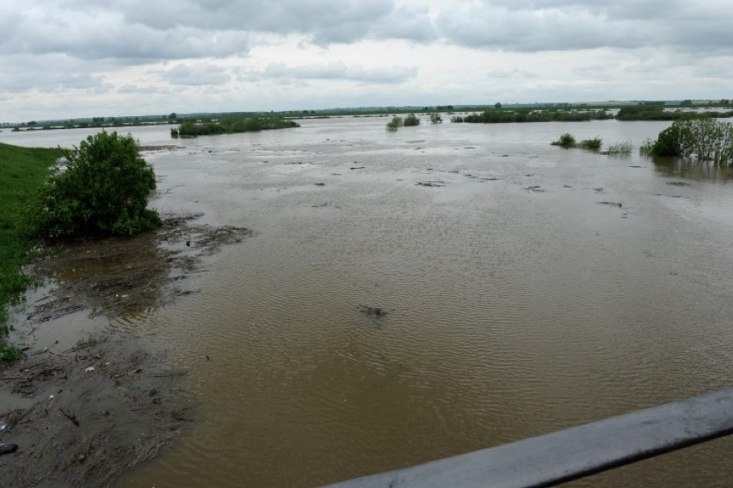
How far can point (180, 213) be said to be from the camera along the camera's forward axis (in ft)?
64.5

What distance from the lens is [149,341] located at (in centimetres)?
880

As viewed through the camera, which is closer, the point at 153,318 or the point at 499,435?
the point at 499,435

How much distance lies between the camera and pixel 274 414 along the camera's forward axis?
6.71 m

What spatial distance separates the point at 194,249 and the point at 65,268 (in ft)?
11.0

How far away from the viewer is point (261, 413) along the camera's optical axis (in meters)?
6.74

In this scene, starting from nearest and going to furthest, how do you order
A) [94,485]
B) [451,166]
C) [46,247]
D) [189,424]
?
[94,485]
[189,424]
[46,247]
[451,166]

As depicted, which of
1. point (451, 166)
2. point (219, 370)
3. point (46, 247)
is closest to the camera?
point (219, 370)

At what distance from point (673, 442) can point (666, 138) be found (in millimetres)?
35825

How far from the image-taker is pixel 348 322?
30.6 ft

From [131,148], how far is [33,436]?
12848mm

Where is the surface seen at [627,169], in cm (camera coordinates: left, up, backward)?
(-1514, 434, -2792)

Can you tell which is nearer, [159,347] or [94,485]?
[94,485]

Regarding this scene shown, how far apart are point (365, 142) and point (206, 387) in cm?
4747

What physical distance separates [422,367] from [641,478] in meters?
3.27

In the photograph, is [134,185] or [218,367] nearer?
[218,367]

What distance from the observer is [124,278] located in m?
12.0

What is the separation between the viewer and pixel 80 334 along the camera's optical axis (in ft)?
30.0

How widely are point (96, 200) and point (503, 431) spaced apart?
1454 centimetres

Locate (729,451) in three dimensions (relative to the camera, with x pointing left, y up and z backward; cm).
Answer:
(-432, -247, -573)

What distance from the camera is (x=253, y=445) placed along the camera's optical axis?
241 inches

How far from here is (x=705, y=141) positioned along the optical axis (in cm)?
2931

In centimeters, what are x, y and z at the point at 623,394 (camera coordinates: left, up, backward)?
(-373, -219, -700)
